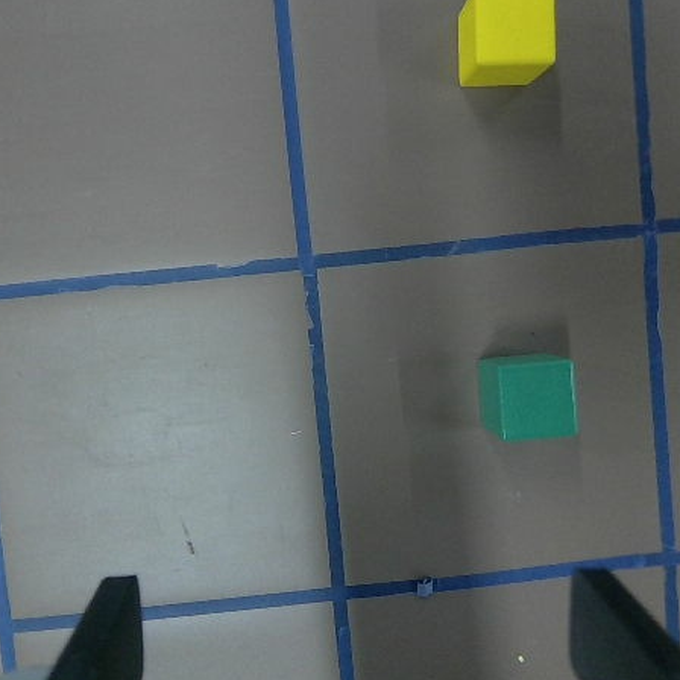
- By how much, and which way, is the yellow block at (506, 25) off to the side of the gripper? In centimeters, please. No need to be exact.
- Close to 11 centimeters right.
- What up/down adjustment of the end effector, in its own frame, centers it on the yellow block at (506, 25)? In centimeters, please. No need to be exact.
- It's 22 centimeters up.
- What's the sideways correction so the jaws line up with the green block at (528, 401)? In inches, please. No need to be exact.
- From here, 5 inches right.
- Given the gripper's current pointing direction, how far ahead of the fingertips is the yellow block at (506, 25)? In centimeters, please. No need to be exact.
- About 30 centimeters, forward only.
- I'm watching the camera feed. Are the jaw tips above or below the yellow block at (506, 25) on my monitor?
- The jaw tips appear below the yellow block at (506, 25) in the 2D image.
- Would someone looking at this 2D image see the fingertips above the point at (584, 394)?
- No.
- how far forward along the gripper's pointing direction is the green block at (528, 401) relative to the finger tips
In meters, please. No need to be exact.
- The green block at (528, 401): 0.29 meters.
